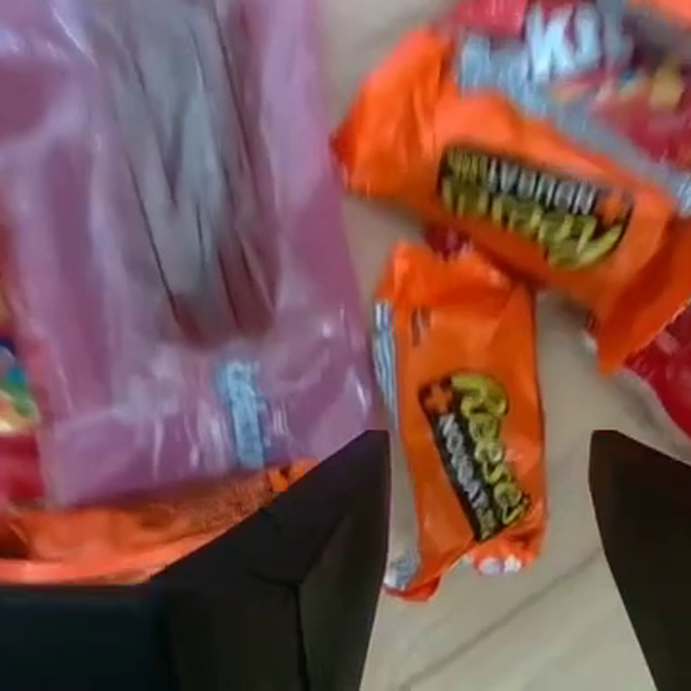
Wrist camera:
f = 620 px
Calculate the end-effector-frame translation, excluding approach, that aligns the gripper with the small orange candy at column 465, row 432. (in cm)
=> Approximately 0.4 cm to the left and 0.2 cm up.
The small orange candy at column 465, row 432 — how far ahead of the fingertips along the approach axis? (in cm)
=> Still 0.7 cm.
